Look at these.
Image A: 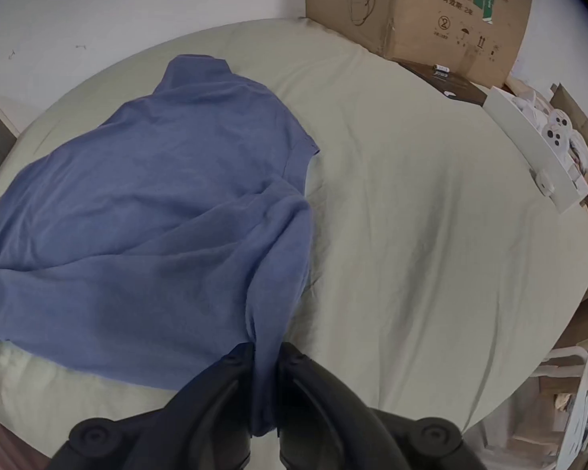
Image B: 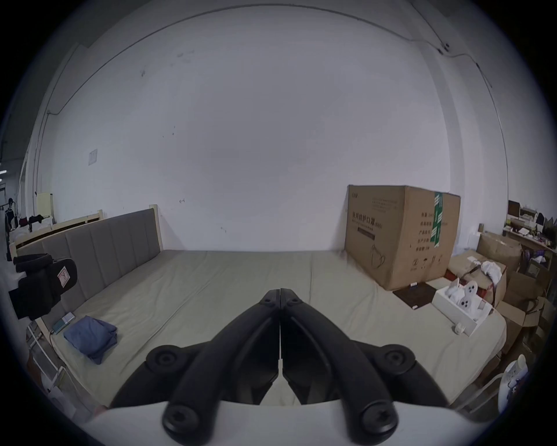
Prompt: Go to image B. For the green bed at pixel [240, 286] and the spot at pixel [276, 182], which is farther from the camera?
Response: The spot at pixel [276, 182].

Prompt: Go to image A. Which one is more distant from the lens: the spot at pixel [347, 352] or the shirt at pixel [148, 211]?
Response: The shirt at pixel [148, 211].

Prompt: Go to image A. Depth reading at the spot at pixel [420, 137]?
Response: 24.6 cm.

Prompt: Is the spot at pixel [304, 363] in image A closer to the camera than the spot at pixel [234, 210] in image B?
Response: Yes.

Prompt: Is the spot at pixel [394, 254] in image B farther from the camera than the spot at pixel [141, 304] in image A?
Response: Yes.

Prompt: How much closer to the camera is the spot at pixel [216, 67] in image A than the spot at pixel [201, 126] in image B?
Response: 72.8 cm.

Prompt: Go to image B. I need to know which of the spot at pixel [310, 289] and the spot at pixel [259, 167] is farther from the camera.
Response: The spot at pixel [259, 167].

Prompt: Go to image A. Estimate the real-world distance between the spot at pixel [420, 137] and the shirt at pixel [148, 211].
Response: 31.6 cm.

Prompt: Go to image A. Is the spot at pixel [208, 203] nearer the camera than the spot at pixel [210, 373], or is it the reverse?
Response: The spot at pixel [210, 373].

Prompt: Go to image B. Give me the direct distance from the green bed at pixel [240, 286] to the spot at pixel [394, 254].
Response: 73.9 cm.

